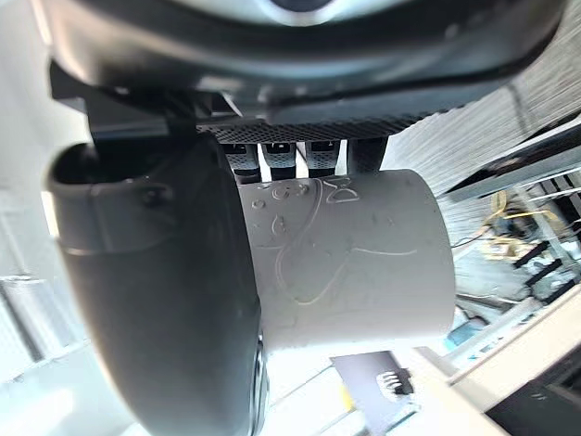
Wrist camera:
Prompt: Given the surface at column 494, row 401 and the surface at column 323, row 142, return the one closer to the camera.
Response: The surface at column 323, row 142

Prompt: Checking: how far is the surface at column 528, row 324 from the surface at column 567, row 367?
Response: ~141 mm

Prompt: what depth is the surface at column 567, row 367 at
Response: ~413 mm

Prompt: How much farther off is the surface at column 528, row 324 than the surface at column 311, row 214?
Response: ~455 mm

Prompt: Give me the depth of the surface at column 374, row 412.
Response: ~950 mm

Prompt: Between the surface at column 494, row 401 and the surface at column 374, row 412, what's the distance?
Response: ~657 mm

